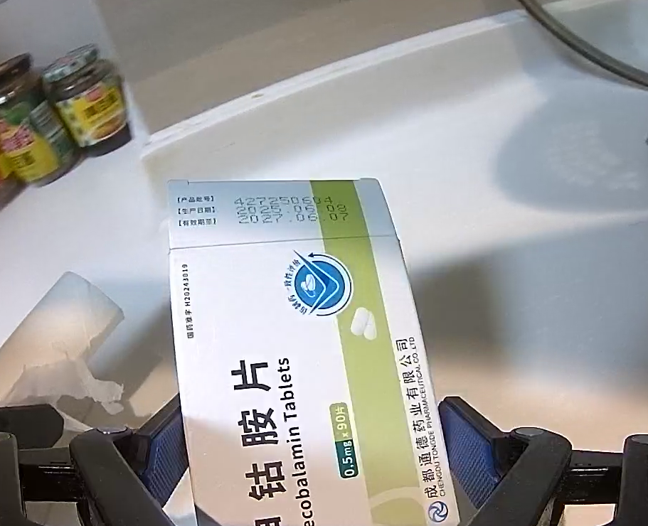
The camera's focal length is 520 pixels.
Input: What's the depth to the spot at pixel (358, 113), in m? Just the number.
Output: 0.376
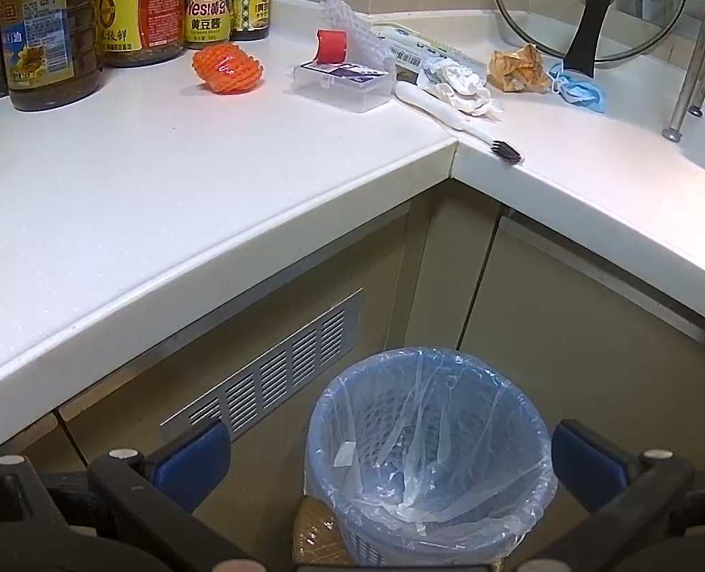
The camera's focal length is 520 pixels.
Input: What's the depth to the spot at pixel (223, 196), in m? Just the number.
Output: 0.338
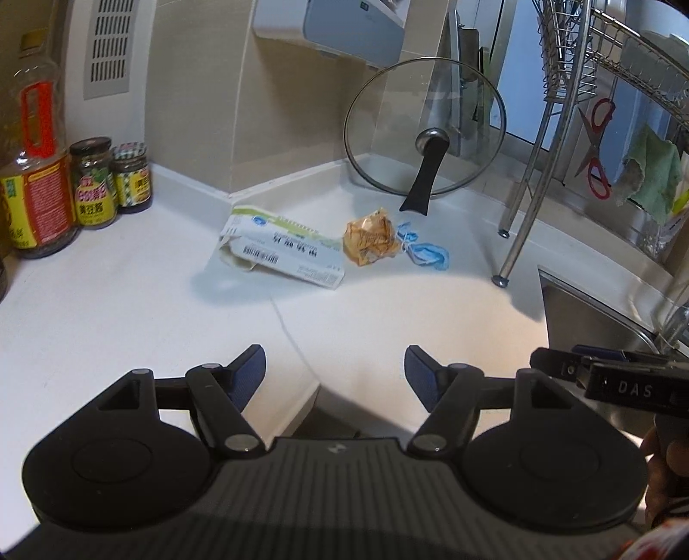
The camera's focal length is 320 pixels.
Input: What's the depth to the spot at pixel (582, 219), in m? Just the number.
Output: 0.574
